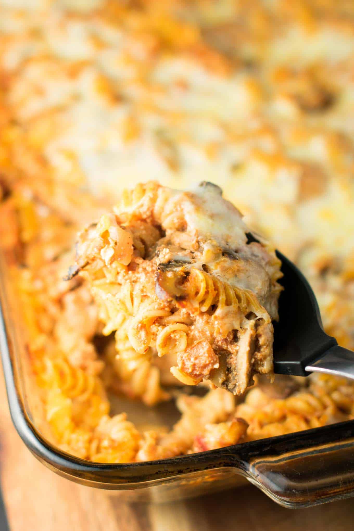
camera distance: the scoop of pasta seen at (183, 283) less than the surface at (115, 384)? Yes
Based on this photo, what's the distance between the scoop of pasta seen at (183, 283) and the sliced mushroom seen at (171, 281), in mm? Best guess: 6 mm.
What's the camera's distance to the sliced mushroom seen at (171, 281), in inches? 14.5 in, roughly.
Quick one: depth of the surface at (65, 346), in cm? 48.2 cm from the camera.
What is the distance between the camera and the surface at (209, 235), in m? It's about 0.398 m away.
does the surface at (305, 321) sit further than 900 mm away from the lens No
